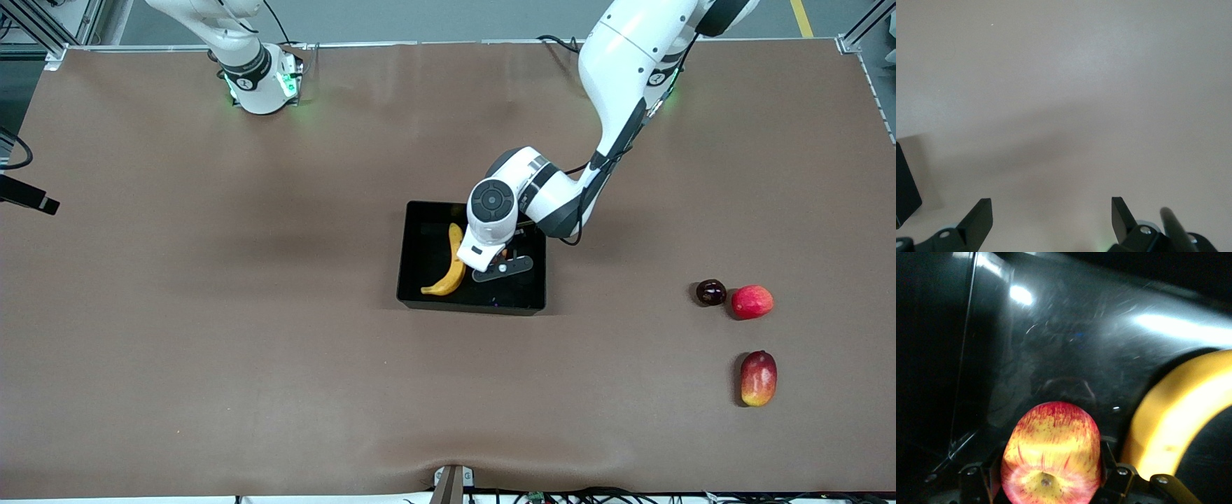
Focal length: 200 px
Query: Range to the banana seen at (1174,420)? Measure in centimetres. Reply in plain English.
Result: The photo places the banana seen at (1174,420) at a depth of 14.1 cm.
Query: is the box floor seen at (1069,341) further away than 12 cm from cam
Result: yes
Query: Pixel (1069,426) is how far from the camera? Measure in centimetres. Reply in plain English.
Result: In camera coordinates, pixel (1069,426) has a depth of 13.2 cm.
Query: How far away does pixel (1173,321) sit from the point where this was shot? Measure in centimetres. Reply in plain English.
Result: As far as I can tell, pixel (1173,321) is 16.0 cm from the camera.
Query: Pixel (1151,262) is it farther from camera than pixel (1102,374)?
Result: no
